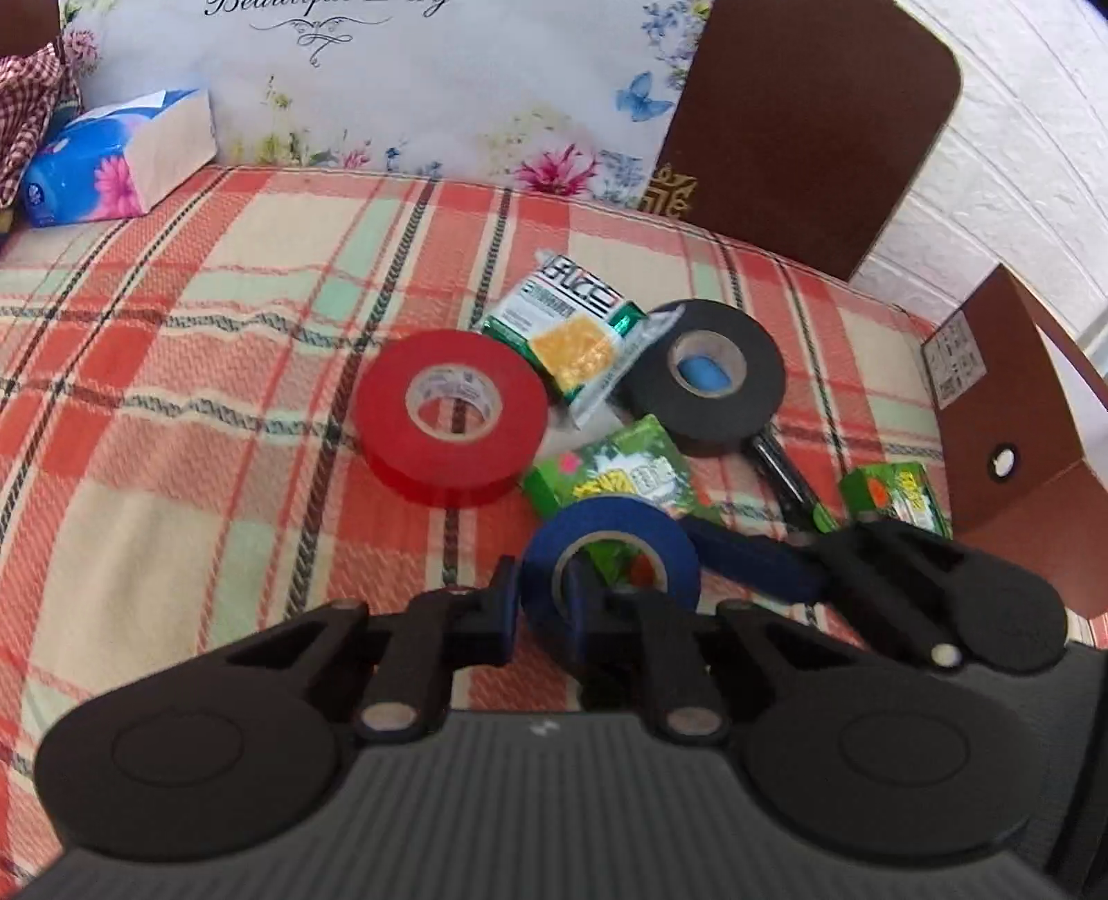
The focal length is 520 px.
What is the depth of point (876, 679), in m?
0.060
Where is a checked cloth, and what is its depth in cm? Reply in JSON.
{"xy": [190, 495], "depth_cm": 15.9}
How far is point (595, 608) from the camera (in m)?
0.103
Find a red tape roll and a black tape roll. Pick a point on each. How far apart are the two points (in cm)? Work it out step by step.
Red tape roll: at (433, 466), depth ≈ 17.6 cm
Black tape roll: at (701, 423), depth ≈ 21.3 cm
Difference across the image ≈ 10.7 cm
Depth difference = 21.3 - 17.6 = 3.7 cm
Straight-line distance = sqrt(difference across the image^2 + depth difference^2) = sqrt(10.7^2 + 3.7^2) = 11.3 cm
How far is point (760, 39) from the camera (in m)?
0.232
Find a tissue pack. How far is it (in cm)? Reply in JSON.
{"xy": [159, 129], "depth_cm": 21.2}
